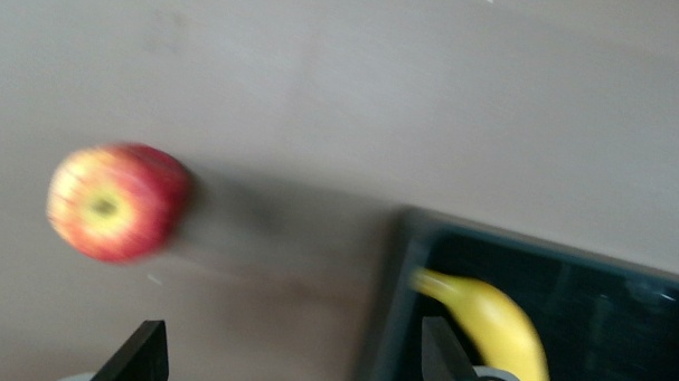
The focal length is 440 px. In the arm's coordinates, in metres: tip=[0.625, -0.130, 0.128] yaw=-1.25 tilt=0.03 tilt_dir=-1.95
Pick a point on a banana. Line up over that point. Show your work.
Banana: at (489, 321)
Going straight down, the gripper lands at: (305, 233)
Gap right in the picture ≈ 0.116 m
Gap up in the picture ≈ -0.050 m
Picture right, in the arm's axes = (cos(yaw), sin(yaw)) = (cos(-1.25), sin(-1.25)) = (0.315, -0.949)
Picture up, in the arm's axes = (-sin(yaw), cos(yaw)) = (0.949, 0.315)
Move = gap right * picture right + gap up * picture up = 0.116 * (0.315, -0.949) + (-0.050) * (0.949, 0.315) = (-0.011, -0.126) m
Goal = tip + move = (0.625, -0.130) + (-0.011, -0.126) = (0.614, -0.256) m
Distance to move = sqrt((-0.011)^2 + (-0.126)^2) = 0.126 m
Lined up before the move (within 0.02 m)? 0.126 >= 0.02, so no
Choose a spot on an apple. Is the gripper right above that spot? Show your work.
Apple: at (114, 203)
Going straight down, the gripper lands at: (305, 233)
Gap right in the picture ≈ -0.101 m
Gap up in the picture ≈ 0.036 m
Picture right, in the arm's axes = (cos(yaw), sin(yaw)) = (cos(-1.25), sin(-1.25)) = (0.315, -0.949)
Picture up, in the arm's axes = (-sin(yaw), cos(yaw)) = (0.949, 0.315)
Move = gap right * picture right + gap up * picture up = -0.101 * (0.315, -0.949) + 0.036 * (0.949, 0.315) = (0.002, 0.107) m
Goal = tip + move = (0.625, -0.130) + (0.002, 0.107) = (0.627, -0.023) m
Distance to move = sqrt(0.002^2 + 0.107^2) = 0.107 m
Lined up (within 0.02 m)? 0.107 >= 0.02, so no
